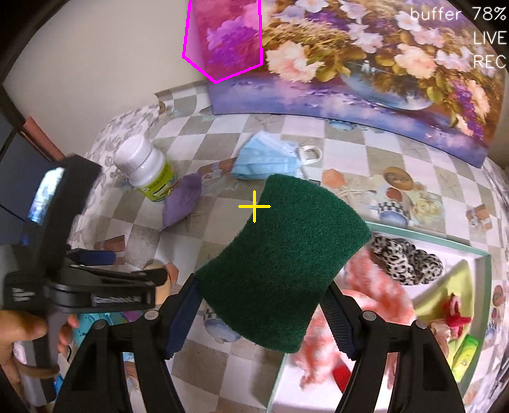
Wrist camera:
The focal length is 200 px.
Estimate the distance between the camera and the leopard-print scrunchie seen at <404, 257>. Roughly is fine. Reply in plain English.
Close to 14 centimetres.
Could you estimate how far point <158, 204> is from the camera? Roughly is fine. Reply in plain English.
Estimated at 27 centimetres.
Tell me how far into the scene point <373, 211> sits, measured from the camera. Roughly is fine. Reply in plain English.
21 centimetres from the camera.
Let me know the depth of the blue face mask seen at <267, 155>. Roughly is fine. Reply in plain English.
Roughly 23 centimetres from the viewpoint.
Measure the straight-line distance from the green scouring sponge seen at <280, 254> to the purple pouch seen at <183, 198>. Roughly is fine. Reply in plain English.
~17 centimetres
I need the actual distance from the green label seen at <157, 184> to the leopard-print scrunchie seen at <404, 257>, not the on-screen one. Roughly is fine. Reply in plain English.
29 centimetres or so.
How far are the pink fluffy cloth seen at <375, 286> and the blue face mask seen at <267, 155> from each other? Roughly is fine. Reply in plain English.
Best guess: 19 centimetres.
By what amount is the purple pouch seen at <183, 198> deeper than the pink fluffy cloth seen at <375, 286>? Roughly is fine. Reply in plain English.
About 8 centimetres.
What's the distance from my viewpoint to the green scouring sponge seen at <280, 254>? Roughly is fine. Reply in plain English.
10 centimetres or so.
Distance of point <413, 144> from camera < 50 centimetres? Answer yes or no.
Yes.
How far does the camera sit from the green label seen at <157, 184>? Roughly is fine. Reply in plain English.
Somewhere near 22 centimetres.
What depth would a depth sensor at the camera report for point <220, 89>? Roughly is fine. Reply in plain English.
28 centimetres from the camera.
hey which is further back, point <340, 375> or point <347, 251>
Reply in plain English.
Looks like point <340, 375>.
